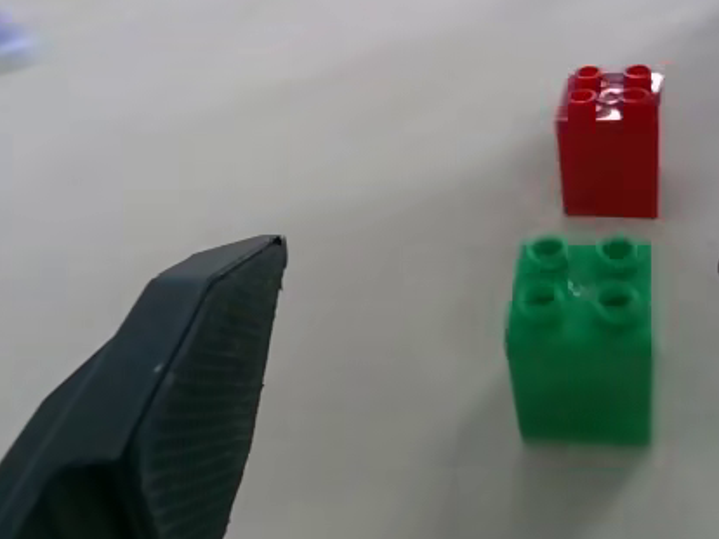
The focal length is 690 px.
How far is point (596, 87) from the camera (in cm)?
23.7
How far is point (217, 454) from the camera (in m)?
0.074
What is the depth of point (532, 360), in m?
0.155
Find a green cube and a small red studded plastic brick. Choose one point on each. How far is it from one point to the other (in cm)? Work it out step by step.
Green cube: at (579, 320), depth ≈ 15.4 cm
Small red studded plastic brick: at (608, 139), depth ≈ 22.6 cm
Offset in the image plane ≈ 5.4 cm
Depth offset = 22.6 - 15.4 = 7.2 cm
Total distance = √(offset in the image plane² + depth offset²) = √(5.4² + 7.2²) = 9.0 cm
